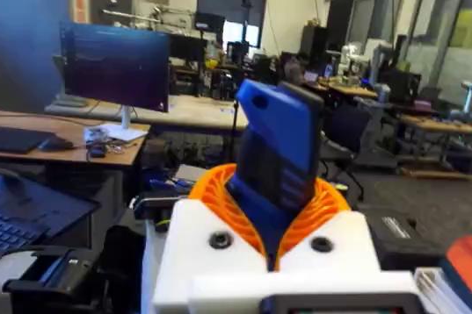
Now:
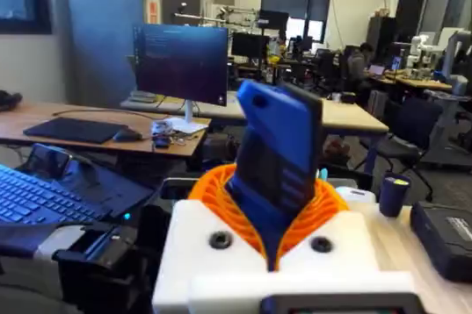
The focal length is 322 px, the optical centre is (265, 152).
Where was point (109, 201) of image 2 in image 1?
[44, 219]
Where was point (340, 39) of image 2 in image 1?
[276, 46]
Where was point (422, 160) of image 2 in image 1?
[354, 163]
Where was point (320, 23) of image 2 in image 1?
[256, 28]
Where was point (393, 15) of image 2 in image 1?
[324, 25]
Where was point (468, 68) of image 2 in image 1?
[390, 78]
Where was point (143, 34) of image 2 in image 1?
[72, 34]
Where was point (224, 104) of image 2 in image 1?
[165, 110]
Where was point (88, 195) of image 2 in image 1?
[17, 213]
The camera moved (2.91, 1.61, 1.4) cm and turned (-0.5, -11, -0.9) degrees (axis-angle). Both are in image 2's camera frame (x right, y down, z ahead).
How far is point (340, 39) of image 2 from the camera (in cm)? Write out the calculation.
Same point in image 1: (276, 46)
Lens distortion: small
Corrected for the turn = (276, 46) rotated by (0.5, 11, 0.9) degrees = (341, 41)
Shift in y = 41 − 39 = 2 px, too small to triangulate
Estimated depth ≈ 545.6 cm
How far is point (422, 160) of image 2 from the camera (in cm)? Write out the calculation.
Same point in image 1: (354, 163)
Lens distortion: small
Corrected for the turn = (354, 163) rotated by (0.5, 11, 0.9) degrees = (425, 163)
Shift in x = 425 − 422 = 3 px, too small to triangulate
Estimated depth ≈ 335.2 cm
